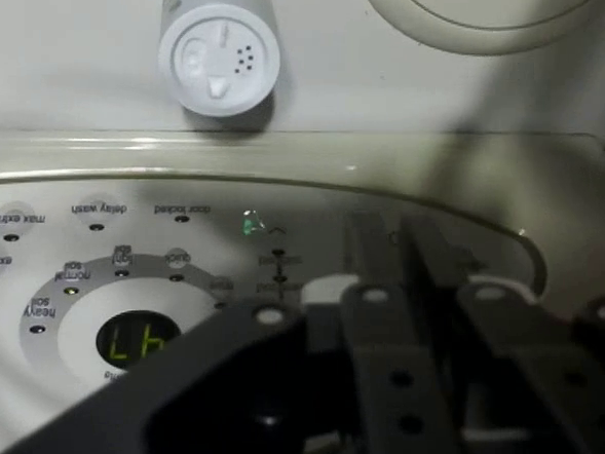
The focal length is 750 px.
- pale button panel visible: yes
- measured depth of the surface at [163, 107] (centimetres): 34.8
